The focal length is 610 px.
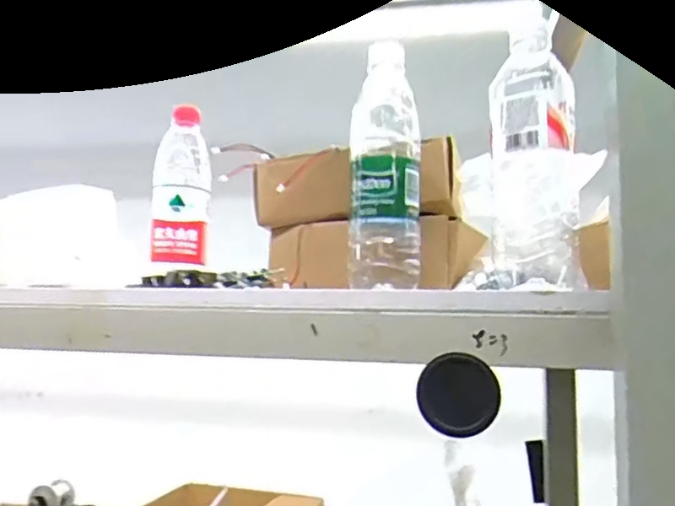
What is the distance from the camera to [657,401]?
0.450 metres

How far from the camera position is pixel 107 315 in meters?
0.530

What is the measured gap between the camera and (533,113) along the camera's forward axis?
47.5 centimetres

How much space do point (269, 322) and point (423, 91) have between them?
0.598 meters

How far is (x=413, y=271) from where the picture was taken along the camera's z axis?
54.2cm

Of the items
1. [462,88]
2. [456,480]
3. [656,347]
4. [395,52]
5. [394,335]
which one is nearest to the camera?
[656,347]

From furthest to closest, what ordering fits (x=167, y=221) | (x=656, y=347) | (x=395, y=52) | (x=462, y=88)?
(x=462, y=88) → (x=167, y=221) → (x=395, y=52) → (x=656, y=347)

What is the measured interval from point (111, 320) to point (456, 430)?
30.6cm

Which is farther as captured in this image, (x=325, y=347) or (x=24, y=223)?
(x=24, y=223)

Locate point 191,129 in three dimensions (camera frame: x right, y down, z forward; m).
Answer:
(-0.177, -0.150, 0.739)

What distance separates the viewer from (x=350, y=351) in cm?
49.2

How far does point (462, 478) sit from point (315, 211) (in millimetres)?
2273

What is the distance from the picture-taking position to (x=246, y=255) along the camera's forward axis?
28.46 inches

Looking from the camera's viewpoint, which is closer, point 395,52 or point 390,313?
point 390,313

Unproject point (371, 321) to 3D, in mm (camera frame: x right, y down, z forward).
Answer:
(28, 56, 494)

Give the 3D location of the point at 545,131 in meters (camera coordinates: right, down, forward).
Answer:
(0.160, -0.094, 0.466)

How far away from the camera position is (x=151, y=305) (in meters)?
0.531

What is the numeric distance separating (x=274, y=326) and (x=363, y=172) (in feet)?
0.516

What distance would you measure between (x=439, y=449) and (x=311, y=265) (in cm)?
228.9

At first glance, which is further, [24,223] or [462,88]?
[462,88]

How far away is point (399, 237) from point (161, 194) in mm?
311

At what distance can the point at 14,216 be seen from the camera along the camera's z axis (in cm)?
61.1

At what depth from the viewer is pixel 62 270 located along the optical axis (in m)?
0.622
